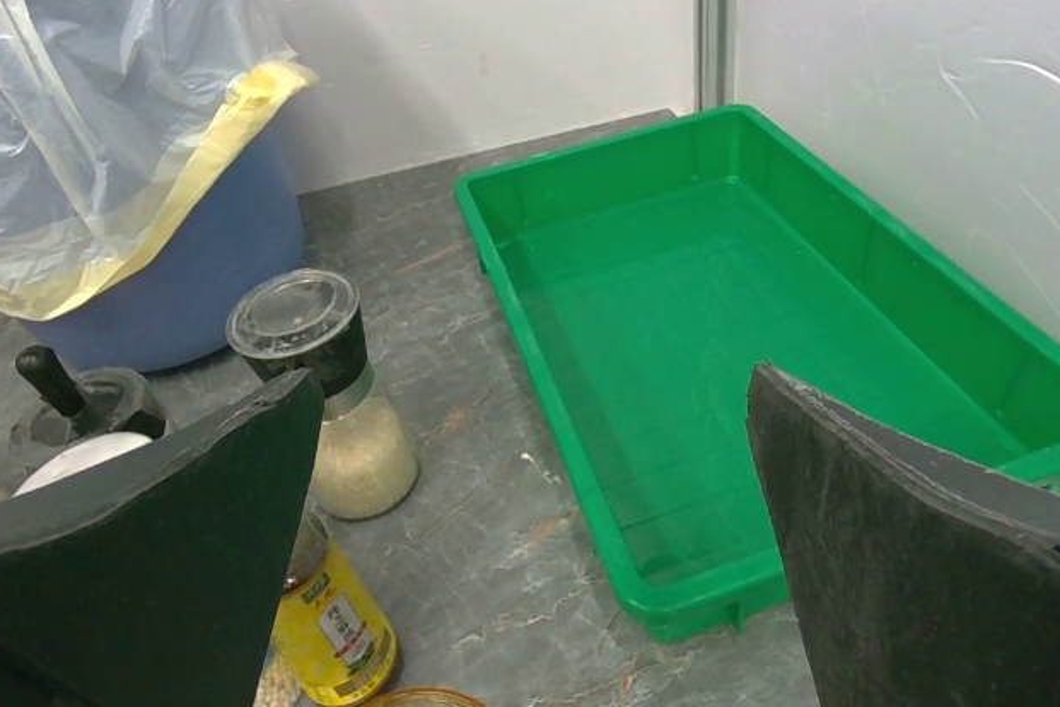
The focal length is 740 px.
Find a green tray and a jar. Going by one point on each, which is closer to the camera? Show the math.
Green tray: pixel (688, 255), depth ≈ 54.6 cm
Jar: pixel (297, 327), depth ≈ 33.6 cm
Depths: 33.6 < 54.6
Closer: jar
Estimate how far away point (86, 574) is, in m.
0.073
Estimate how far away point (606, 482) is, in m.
0.405
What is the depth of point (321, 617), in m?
0.282
